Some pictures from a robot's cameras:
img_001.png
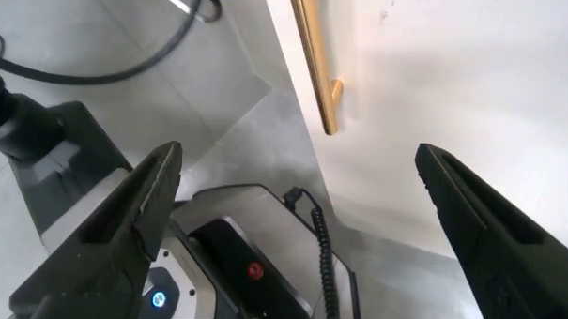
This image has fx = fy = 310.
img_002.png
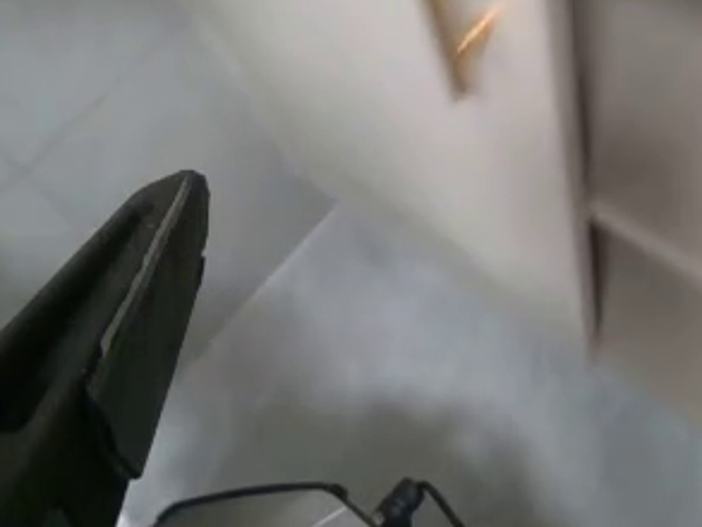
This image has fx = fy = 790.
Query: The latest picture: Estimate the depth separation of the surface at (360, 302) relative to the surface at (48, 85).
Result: Estimated 276 millimeters.
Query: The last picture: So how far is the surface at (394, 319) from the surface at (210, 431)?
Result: Looks like 261 millimeters.
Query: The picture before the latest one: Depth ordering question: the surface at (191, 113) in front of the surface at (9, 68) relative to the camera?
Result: Nope
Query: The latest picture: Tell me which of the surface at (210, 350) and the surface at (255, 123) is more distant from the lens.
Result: The surface at (210, 350) is the more distant one.
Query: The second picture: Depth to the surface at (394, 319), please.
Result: The surface at (394, 319) sits about 949 millimeters away.
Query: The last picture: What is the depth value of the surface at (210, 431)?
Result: Close to 987 millimeters.
